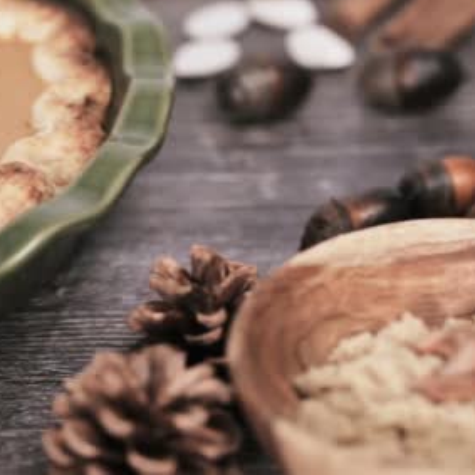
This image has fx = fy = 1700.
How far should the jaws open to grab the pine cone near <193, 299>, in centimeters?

~3.5 cm

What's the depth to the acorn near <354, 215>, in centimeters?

~50.1 cm

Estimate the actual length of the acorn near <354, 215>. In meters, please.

~0.031 m

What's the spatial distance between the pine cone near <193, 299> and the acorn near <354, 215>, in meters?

~0.068 m

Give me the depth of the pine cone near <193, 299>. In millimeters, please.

~457 mm

